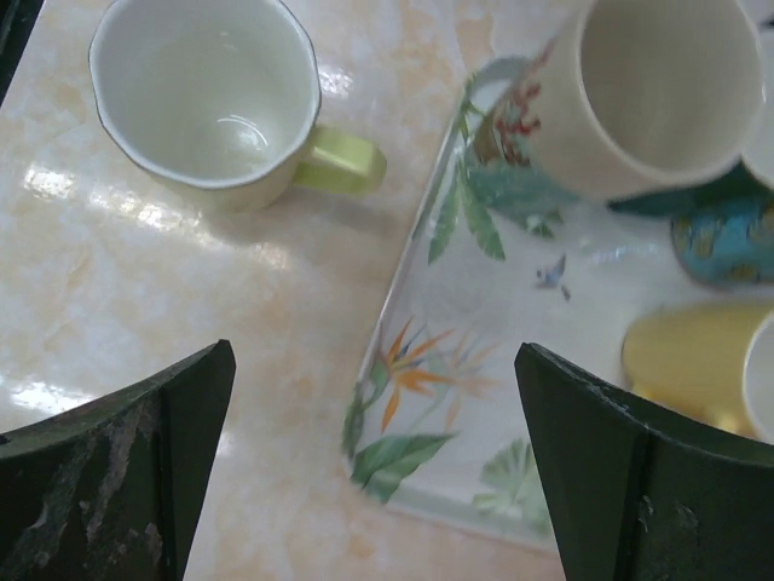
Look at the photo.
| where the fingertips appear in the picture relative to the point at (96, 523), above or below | above |
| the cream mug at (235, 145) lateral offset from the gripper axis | left: 9 centimetres |
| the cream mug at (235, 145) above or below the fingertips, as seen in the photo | above |
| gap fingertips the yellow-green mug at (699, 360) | 21 centimetres |
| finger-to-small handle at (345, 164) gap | 10 centimetres |
